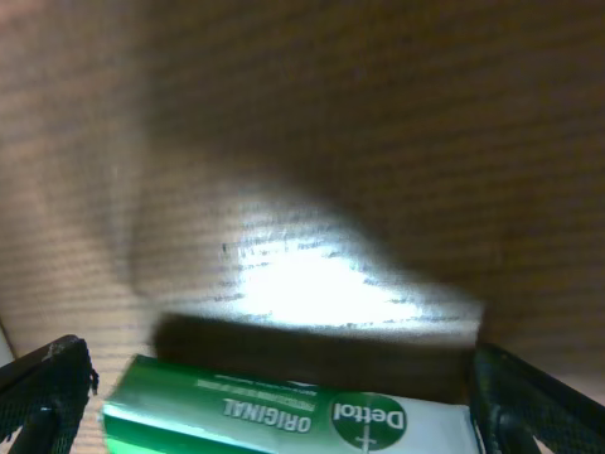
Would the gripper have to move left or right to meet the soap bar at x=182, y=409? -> left
